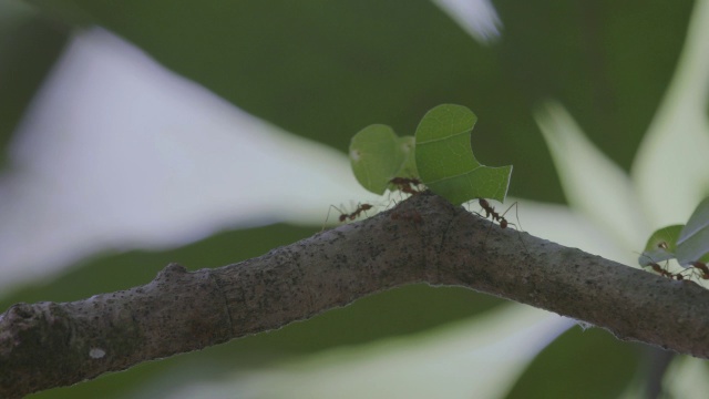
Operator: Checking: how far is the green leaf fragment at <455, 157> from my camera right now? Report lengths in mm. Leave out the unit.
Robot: 168
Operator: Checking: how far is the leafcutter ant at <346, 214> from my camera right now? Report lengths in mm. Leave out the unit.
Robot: 232
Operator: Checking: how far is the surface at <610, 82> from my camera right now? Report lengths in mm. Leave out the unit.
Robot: 265
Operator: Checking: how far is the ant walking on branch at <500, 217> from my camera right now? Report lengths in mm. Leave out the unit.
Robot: 181
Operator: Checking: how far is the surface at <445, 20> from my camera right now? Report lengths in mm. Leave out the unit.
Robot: 268
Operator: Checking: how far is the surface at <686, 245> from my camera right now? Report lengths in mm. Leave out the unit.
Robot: 159
